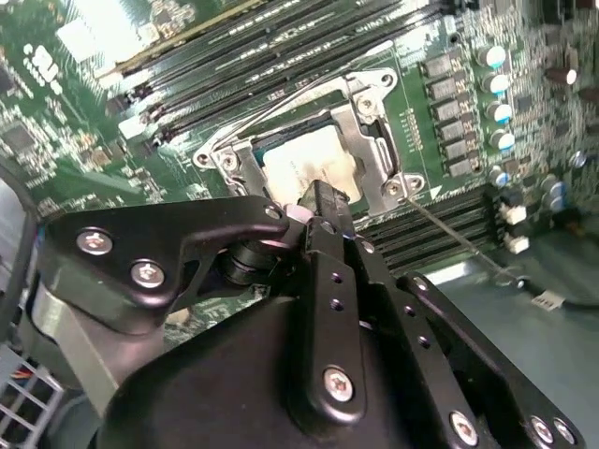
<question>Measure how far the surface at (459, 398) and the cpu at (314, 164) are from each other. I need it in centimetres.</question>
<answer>I get 13 centimetres.</answer>
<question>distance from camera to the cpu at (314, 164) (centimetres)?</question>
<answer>18 centimetres, roughly.</answer>
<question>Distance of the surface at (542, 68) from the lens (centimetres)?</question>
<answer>That's 17 centimetres.</answer>
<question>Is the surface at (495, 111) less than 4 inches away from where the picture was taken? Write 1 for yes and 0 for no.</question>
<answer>0</answer>
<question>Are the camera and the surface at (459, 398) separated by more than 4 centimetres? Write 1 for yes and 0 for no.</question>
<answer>1</answer>
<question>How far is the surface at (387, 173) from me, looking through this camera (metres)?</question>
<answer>Roughly 0.19 metres from the viewpoint.</answer>
